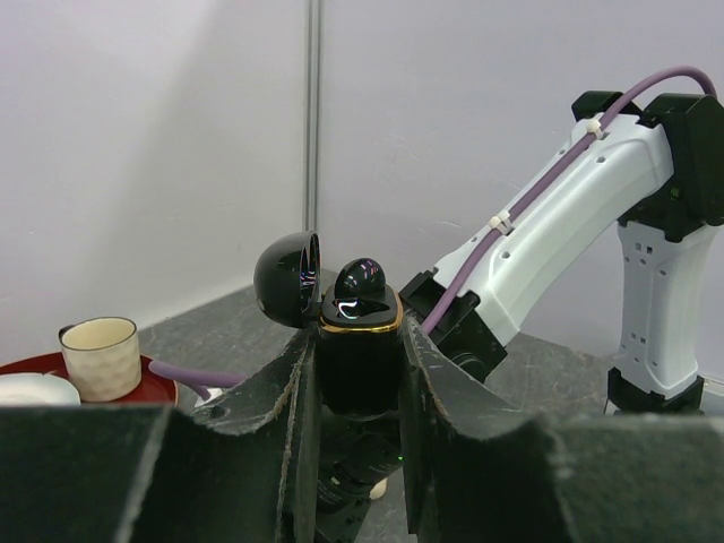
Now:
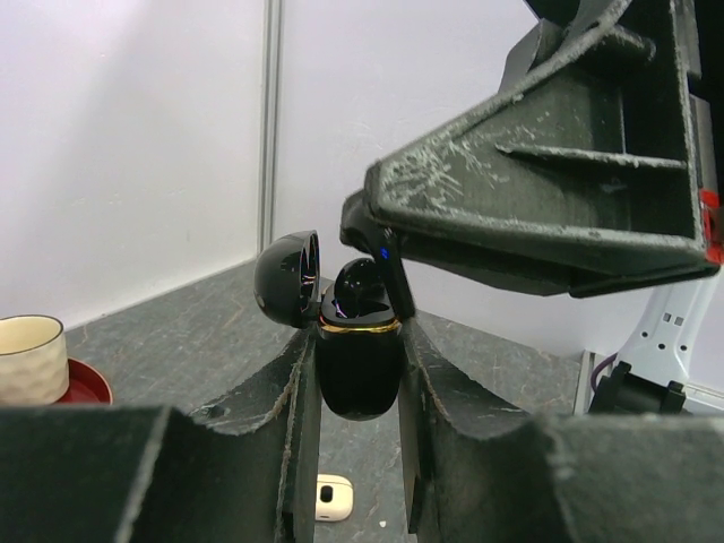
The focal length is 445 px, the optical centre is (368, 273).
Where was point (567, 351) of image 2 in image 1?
[602, 351]
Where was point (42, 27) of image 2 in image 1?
[117, 71]
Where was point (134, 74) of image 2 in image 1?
[191, 102]
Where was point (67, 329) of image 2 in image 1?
[139, 330]
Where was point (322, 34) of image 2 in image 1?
[359, 53]
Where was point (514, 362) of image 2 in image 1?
[547, 361]
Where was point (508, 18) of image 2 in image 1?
[534, 29]
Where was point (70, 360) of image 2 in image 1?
[142, 356]
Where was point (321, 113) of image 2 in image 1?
[359, 127]
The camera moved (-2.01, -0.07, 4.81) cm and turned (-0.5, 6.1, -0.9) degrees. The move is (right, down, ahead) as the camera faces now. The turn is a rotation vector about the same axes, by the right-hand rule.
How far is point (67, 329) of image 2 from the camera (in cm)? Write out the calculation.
In image 1: (139, 330)
Lens distortion: small
Corrected for the turn = (139, 330) rotated by (0.5, -6.1, 0.9) degrees = (75, 325)
Shift in x = 75 - 67 = 8 px, too small to triangulate
Depth ≈ 67.2 cm
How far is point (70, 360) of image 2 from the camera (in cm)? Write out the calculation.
In image 1: (142, 356)
Lens distortion: small
Corrected for the turn = (142, 356) rotated by (0.5, -6.1, 0.9) degrees = (78, 353)
Shift in x = 78 - 70 = 8 px, too small to triangulate
Depth ≈ 55.9 cm
